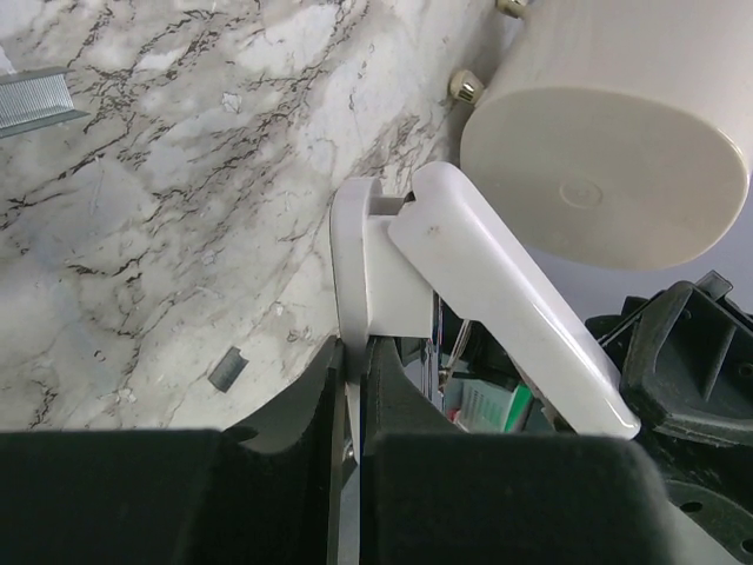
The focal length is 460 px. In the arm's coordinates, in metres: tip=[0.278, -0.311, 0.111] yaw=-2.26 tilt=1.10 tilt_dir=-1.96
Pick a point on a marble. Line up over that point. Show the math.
Marble: at (166, 230)
Spot straight below the gripper: (153, 272)
Error right in the image ≈ 0.011 m
Error up in the image ≈ 0.014 m
Image right, in the arm's axes = (cos(yaw), sin(yaw)) = (cos(-2.26), sin(-2.26)) = (-0.636, -0.772)
Image up, in the arm's axes = (-sin(yaw), cos(yaw)) = (0.772, -0.636)
Move = error right × image right + error up × image up = 0.011 × (-0.636, -0.772) + 0.014 × (0.772, -0.636) = (0.004, -0.017) m
Target = tip + move = (0.278, -0.311) + (0.004, -0.017) = (0.282, -0.328) m
Length of the move = √(0.004² + (-0.017)²) = 0.017 m
Lined up before moving (within 0.02 m)? 0.017 < 0.02, so yes
